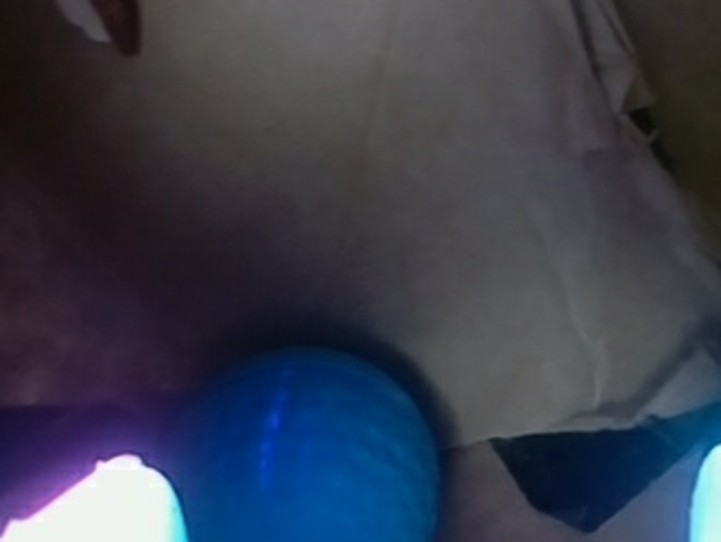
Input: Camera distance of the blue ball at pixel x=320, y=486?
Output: ~98 mm.
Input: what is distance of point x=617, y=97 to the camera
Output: ~89 mm.
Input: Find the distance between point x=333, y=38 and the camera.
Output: ~93 mm.
